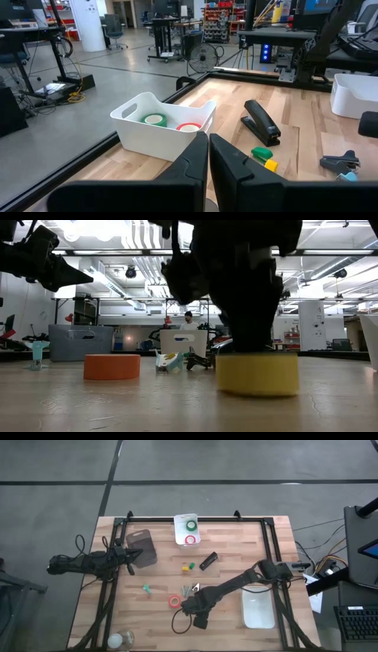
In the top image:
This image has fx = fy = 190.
Should the end effector go left or right so it's aligned with the white bin located at (162, 132)?
Answer:
Left
How deep is the white bin located at (162, 132) relative to the fingertips, in the gripper's pointing direction? No need to be exact.
Answer:
20 centimetres
